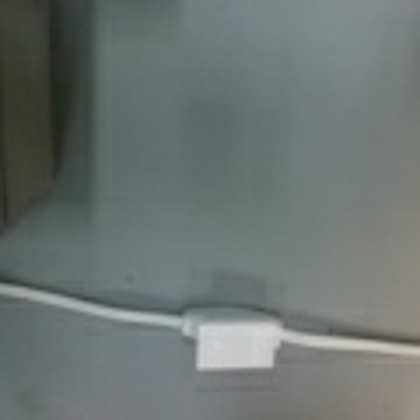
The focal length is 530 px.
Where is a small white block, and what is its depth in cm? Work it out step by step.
Pixel: (236, 344)
Edge pixels: (190, 339), (278, 339)
Apparent size = 278 − 190 = 88 px
True size ≈ 4.9 cm
Distance from the camera = focal length × true size / apparent size = 530 × 4.9 / 88 = 29.5 cm
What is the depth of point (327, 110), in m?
0.275
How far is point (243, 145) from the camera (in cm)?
28.4
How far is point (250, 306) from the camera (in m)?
0.315
